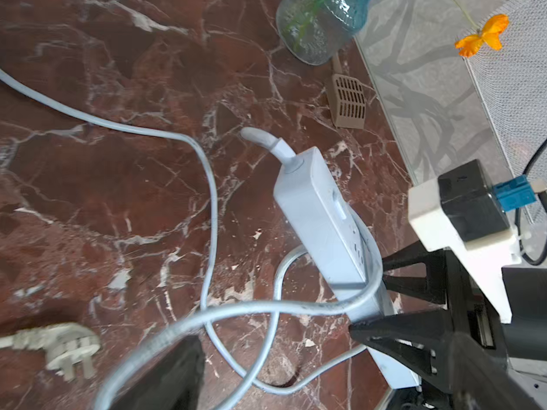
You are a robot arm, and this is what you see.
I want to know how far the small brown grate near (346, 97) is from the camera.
53.5 centimetres
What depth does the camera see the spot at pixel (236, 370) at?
36.8 centimetres
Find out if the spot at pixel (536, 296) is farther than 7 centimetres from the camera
yep
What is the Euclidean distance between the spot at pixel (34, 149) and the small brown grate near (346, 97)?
44.4 centimetres
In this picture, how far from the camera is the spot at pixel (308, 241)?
18.7 centimetres
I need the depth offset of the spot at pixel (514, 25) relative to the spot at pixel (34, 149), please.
12.0 centimetres
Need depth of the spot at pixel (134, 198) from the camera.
35.4 centimetres
